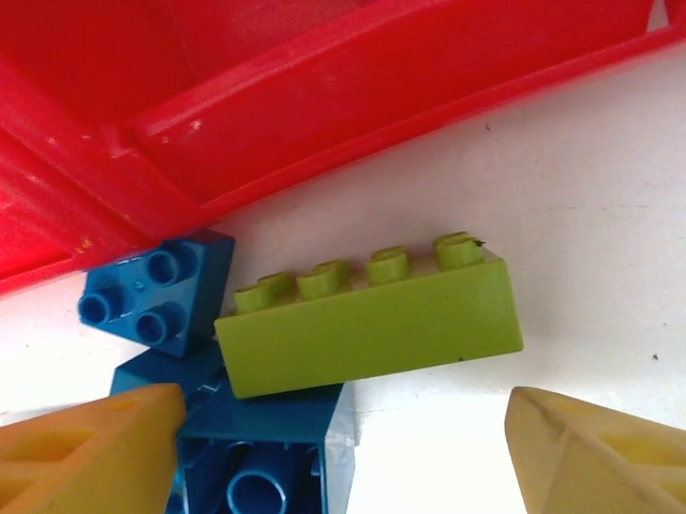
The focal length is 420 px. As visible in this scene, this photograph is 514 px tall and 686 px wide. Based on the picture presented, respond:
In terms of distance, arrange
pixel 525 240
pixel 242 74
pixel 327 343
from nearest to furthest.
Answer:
pixel 242 74
pixel 327 343
pixel 525 240

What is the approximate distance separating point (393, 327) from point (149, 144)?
5.8 cm

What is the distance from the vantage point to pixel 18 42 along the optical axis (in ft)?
0.202

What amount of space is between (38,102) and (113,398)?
5.5 centimetres

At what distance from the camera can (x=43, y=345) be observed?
0.139 metres

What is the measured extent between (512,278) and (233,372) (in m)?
0.075

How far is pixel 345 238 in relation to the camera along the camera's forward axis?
4.64 inches

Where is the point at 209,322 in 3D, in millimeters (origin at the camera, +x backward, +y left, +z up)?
(-120, 37, -19)

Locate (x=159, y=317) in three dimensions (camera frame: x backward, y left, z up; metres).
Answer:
(-0.104, 0.045, -0.015)

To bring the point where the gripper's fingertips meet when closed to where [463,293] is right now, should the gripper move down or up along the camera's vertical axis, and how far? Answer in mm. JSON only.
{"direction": "up", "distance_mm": 26}

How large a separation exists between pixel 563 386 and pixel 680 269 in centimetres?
4.2

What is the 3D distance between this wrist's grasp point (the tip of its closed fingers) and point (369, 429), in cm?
3.6

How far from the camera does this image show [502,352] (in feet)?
0.279

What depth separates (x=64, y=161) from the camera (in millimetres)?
72

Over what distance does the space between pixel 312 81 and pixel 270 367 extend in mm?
59

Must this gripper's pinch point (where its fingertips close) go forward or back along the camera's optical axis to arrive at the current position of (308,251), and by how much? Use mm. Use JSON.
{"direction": "forward", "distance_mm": 26}

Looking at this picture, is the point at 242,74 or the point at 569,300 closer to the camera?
the point at 242,74

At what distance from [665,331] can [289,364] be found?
9.7cm

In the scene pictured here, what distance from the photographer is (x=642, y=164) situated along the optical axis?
104mm

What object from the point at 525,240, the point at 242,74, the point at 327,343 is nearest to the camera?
the point at 242,74

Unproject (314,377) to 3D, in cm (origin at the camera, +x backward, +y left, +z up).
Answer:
(-9.1, 0.6, -2.6)

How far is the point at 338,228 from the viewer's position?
0.118 m

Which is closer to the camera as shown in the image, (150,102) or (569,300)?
(150,102)

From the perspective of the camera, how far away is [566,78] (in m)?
0.077

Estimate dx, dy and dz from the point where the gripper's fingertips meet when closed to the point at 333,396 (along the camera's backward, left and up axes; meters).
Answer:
(-0.001, 0.003, 0.002)

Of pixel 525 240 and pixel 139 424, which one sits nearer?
pixel 139 424

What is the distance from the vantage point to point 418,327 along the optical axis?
0.284 feet
